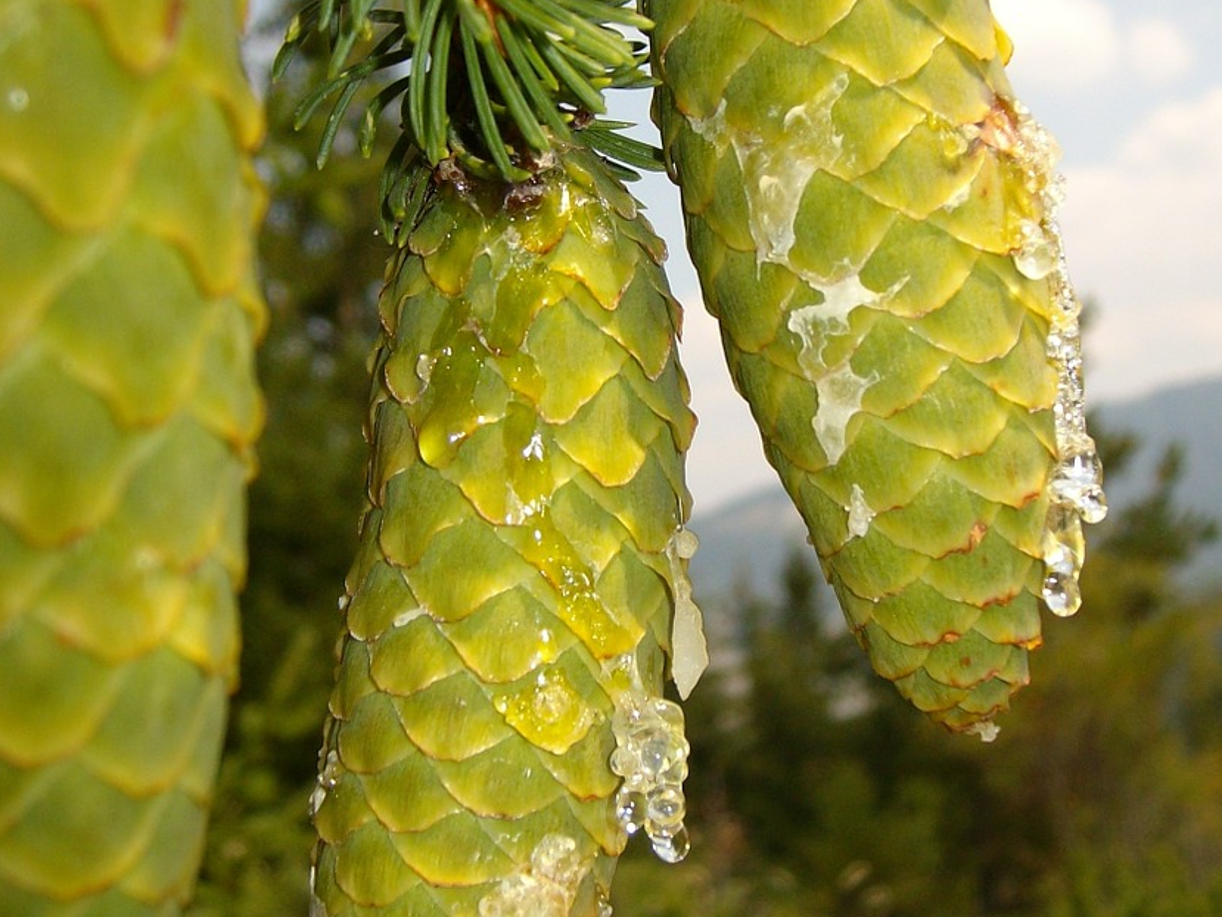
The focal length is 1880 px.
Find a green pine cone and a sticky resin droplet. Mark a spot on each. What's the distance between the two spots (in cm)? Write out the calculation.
Green pine cone: pixel (858, 162), depth ≈ 17.2 cm
Sticky resin droplet: pixel (1065, 361), depth ≈ 18.7 cm
Offset across the image ≈ 2.9 cm
Depth offset = 18.7 - 17.2 = 1.5 cm
Total distance = sqrt(offset across the image^2 + depth offset^2) = sqrt(2.9^2 + 1.5^2) = 3.3 cm
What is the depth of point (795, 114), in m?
0.173
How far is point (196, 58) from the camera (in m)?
0.128
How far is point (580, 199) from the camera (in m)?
0.189
